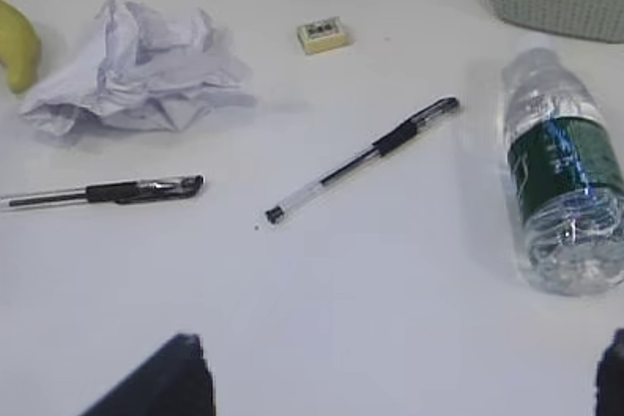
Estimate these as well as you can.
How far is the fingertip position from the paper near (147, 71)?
around 38 centimeters
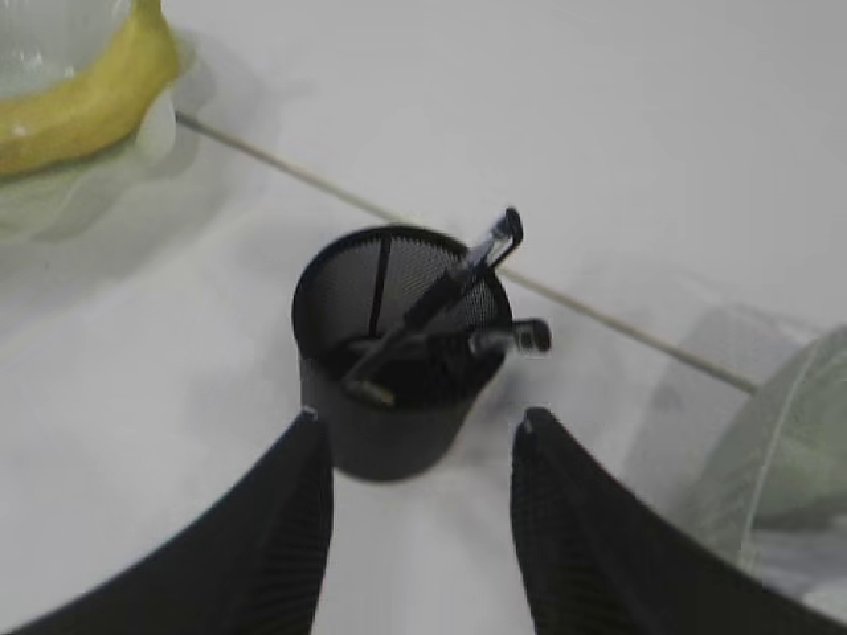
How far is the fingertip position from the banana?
around 33 centimeters
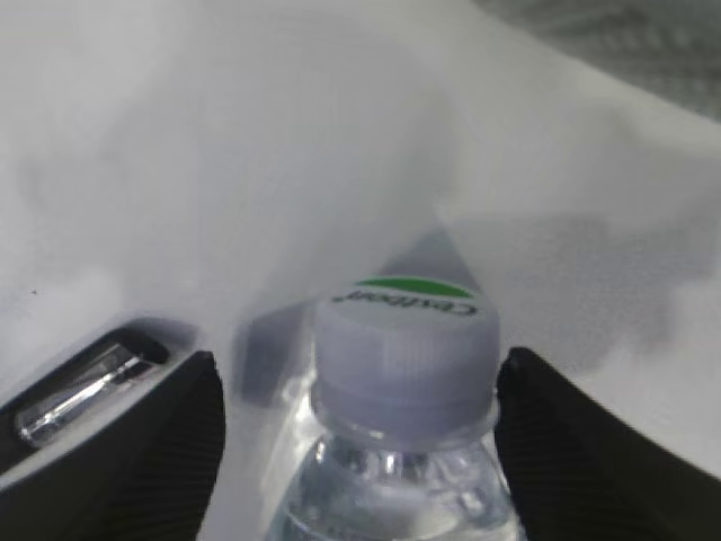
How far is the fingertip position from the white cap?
around 3 centimeters
